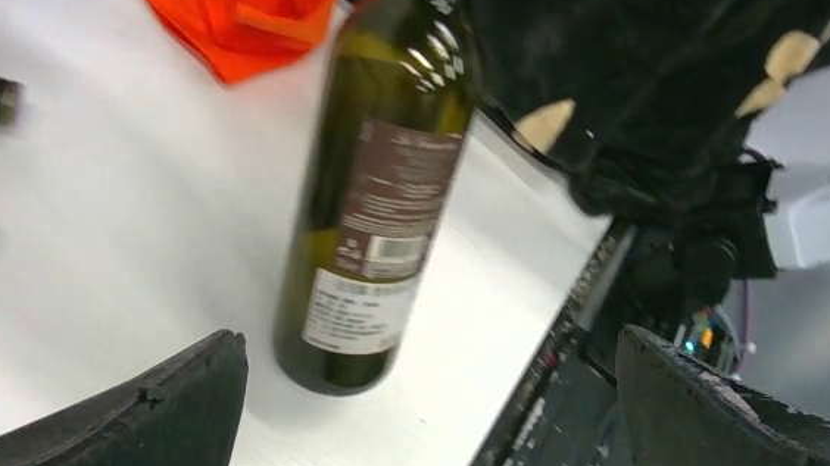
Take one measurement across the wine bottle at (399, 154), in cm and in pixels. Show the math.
Real size ≈ 6.7 cm
Endpoints: (315, 136), (455, 166)
Apparent size = √((455 - 315)² + (166 - 136)²) = 143 px
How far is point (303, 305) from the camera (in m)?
0.32
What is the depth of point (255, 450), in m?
0.38
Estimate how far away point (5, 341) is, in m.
0.35
